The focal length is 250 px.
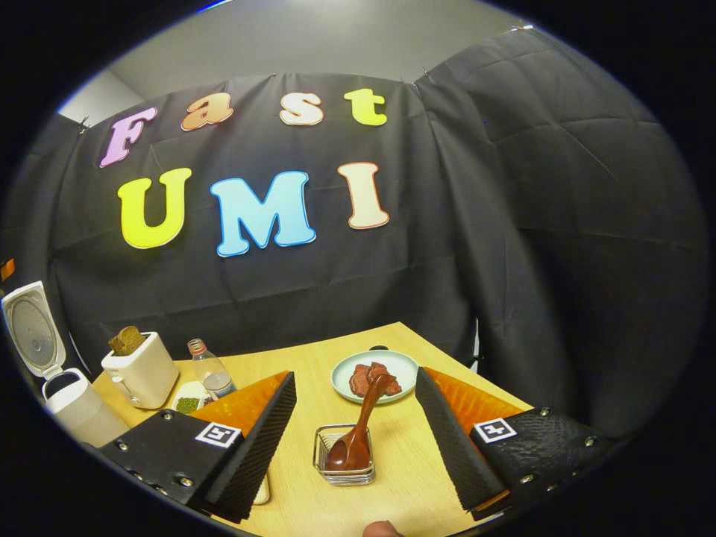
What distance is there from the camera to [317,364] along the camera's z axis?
61.3cm

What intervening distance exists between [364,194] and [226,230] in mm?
542

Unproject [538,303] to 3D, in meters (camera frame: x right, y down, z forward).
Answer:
(0.606, 0.128, 0.635)

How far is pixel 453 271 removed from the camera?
0.89m

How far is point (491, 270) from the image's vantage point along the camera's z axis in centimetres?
75.8

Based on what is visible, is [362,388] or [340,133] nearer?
[362,388]

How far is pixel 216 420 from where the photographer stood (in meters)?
0.07

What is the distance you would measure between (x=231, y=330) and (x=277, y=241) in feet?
1.34

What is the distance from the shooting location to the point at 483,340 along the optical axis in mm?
788

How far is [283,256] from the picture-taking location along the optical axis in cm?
82.5

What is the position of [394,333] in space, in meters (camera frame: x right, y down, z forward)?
(0.119, 0.238, 0.755)

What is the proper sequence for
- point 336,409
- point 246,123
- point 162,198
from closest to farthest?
point 336,409 → point 162,198 → point 246,123

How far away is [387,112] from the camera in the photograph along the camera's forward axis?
3.094 feet

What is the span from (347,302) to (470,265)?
48.0cm

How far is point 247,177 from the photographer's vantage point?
77.0 centimetres

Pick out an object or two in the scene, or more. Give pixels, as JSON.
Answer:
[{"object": "chopstick holder", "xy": [350, 479]}]

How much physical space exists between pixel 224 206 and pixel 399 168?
2.372ft

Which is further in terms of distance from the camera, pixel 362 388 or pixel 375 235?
pixel 375 235
